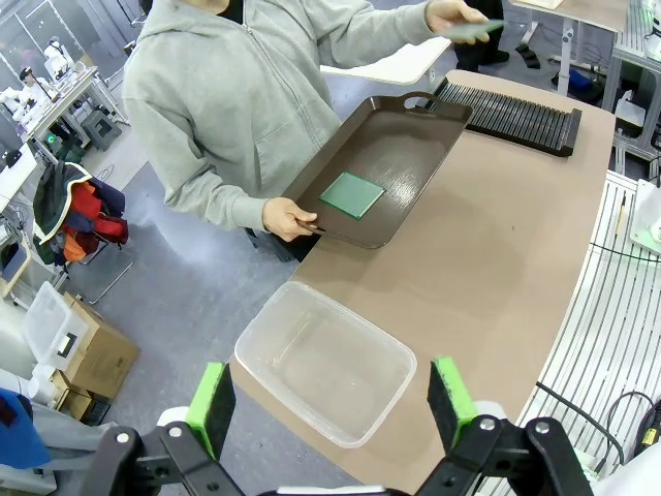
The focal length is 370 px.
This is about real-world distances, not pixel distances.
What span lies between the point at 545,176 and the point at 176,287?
82.38 inches

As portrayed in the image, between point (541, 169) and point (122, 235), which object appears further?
point (122, 235)

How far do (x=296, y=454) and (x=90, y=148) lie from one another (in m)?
4.334

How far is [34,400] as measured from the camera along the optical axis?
1.446 meters

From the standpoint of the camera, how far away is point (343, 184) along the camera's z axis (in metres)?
0.778

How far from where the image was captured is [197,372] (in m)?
1.832

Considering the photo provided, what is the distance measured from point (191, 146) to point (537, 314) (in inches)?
31.55

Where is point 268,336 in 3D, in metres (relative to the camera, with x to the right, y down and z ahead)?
(-0.136, 0.179, 0.776)

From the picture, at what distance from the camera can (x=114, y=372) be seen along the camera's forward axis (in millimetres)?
1834

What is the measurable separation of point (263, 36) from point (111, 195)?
7.773ft

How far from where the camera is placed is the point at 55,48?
284.3 centimetres

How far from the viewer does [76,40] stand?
424.6 centimetres

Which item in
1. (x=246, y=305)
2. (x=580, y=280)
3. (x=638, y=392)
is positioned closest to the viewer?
(x=638, y=392)

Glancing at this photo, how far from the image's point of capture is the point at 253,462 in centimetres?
148.3

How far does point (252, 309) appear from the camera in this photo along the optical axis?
1953mm

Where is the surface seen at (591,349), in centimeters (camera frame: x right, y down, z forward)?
(61.0, 22.7, 70.4)

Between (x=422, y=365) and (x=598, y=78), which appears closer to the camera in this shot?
(x=422, y=365)

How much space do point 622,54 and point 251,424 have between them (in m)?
2.537

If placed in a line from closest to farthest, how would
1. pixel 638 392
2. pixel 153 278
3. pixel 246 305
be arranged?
1. pixel 638 392
2. pixel 246 305
3. pixel 153 278

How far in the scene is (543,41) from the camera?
2523mm

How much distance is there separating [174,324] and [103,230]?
32.80 inches

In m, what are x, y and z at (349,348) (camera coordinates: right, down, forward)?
(0.038, 0.201, 0.762)
